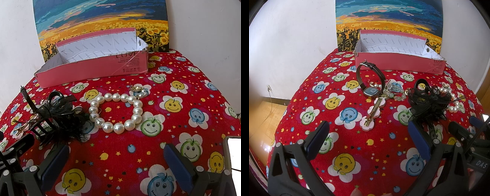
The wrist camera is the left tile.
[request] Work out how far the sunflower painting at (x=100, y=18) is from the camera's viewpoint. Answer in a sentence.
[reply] Seen from the camera, the sunflower painting at (x=100, y=18) lies at a depth of 0.313 meters.
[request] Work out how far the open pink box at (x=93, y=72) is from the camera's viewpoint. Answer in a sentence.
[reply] Seen from the camera, the open pink box at (x=93, y=72) lies at a depth of 0.233 meters.
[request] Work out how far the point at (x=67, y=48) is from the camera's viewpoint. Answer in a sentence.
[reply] Seen from the camera, the point at (x=67, y=48) lies at a depth of 0.343 meters.
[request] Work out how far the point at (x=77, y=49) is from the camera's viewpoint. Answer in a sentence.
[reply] Seen from the camera, the point at (x=77, y=49) lies at a depth of 0.353 meters.
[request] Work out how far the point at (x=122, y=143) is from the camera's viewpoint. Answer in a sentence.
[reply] Seen from the camera, the point at (x=122, y=143) lies at a depth of 0.121 meters.
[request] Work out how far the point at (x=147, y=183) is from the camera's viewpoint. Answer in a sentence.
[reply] Seen from the camera, the point at (x=147, y=183) lies at a depth of 0.081 meters.
